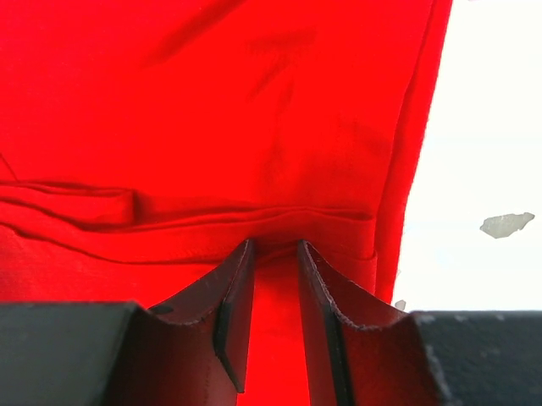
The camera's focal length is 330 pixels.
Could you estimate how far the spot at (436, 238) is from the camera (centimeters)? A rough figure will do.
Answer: 14 centimeters from the camera.
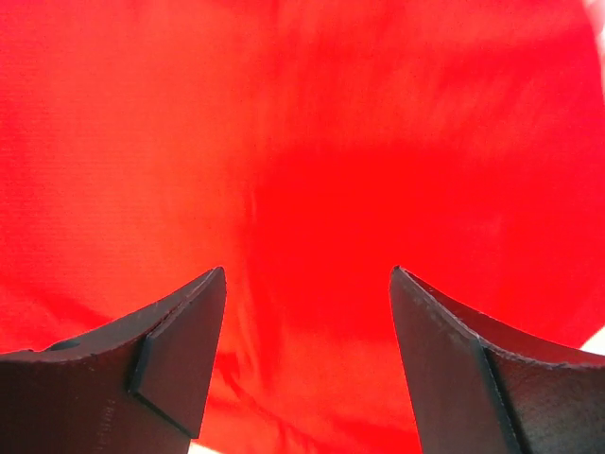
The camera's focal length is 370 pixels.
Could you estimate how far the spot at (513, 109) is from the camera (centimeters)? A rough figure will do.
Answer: 21 centimeters from the camera.
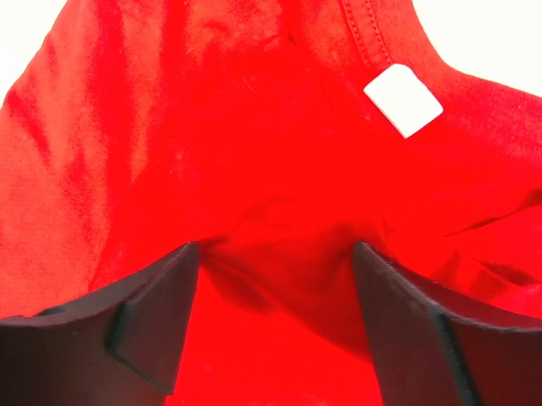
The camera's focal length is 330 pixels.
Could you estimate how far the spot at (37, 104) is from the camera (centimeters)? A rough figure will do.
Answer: 15 centimeters from the camera.
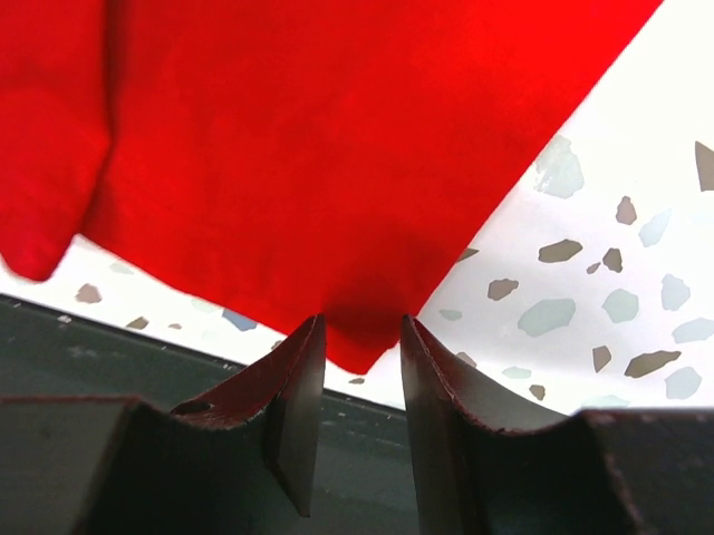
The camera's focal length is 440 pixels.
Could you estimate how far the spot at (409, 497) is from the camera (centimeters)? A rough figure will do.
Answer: 22 centimeters from the camera.
